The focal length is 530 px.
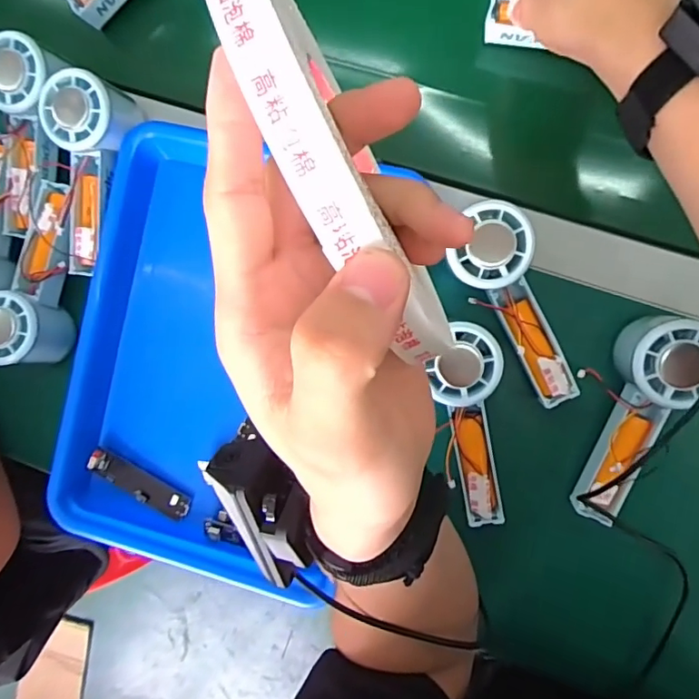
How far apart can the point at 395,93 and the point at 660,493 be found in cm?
41.2

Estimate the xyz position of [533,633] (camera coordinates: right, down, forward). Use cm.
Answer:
(14.1, 21.7, 40.5)

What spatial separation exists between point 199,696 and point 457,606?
1.201m

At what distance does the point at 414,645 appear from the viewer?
13.19 inches

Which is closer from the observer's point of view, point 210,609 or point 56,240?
point 56,240

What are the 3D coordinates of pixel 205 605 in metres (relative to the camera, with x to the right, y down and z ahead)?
(-0.333, 0.591, 1.223)

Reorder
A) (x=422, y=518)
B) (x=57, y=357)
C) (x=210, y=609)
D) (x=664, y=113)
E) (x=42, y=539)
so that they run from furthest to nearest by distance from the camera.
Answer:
(x=210, y=609), (x=42, y=539), (x=57, y=357), (x=664, y=113), (x=422, y=518)

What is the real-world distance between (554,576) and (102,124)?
488 mm

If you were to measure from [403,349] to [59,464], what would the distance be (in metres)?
0.370

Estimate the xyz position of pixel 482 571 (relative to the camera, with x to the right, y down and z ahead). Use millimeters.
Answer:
(101, 169, 402)

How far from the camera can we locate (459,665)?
1.130ft

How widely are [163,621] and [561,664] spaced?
108.3 cm

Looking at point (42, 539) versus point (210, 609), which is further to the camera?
point (210, 609)

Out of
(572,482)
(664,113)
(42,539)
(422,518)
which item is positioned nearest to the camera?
(422,518)

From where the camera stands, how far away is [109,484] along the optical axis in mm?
447

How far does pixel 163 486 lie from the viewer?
1.426 feet

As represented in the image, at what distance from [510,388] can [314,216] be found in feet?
0.975

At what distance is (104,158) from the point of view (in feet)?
1.374

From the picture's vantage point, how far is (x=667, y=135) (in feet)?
0.889

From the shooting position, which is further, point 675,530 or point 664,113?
point 675,530

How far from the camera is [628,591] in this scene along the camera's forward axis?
399 millimetres

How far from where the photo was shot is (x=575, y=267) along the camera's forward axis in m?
0.487

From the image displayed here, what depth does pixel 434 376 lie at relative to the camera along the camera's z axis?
36.5 cm
